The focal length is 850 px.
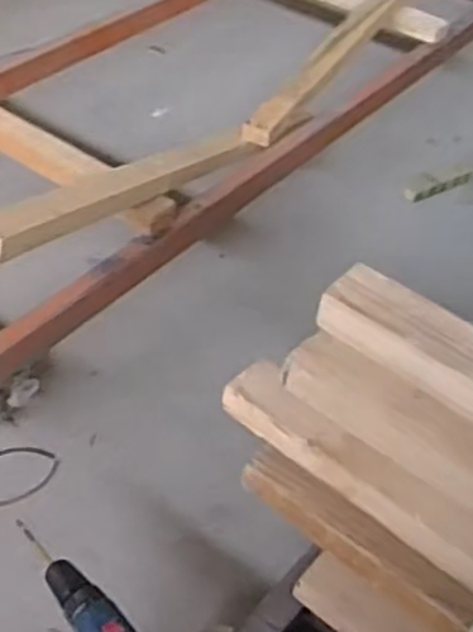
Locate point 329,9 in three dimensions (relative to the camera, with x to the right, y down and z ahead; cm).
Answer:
(22.0, -74.4, 215.6)

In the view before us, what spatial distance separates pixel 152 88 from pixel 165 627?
1410mm

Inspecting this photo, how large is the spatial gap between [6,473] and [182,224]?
0.501m

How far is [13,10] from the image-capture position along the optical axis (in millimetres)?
2392

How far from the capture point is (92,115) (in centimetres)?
205.7

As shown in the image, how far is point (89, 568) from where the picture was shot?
1.128 metres

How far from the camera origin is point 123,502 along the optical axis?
1.221 m

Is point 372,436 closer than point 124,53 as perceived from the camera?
Yes

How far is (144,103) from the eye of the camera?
81.92 inches

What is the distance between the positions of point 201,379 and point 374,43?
1.091 meters

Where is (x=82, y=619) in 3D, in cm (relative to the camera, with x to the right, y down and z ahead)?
(-15.6, 30.7, 83.7)

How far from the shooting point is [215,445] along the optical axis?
1.291 metres

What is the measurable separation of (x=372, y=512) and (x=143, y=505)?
514 millimetres

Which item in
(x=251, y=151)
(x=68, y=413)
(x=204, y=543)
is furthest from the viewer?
(x=251, y=151)

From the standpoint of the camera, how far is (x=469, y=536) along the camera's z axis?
0.731m

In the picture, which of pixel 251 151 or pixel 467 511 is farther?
pixel 251 151

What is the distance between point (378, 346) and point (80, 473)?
66.3 cm

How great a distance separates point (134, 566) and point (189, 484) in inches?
6.20

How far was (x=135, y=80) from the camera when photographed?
211.1 cm

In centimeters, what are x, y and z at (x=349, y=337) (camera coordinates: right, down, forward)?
(9.2, 1.9, 72.2)

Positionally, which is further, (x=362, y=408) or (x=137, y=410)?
(x=137, y=410)

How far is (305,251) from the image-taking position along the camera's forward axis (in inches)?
65.97

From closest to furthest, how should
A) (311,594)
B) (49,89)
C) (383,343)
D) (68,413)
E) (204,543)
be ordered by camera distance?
(383,343), (311,594), (204,543), (68,413), (49,89)
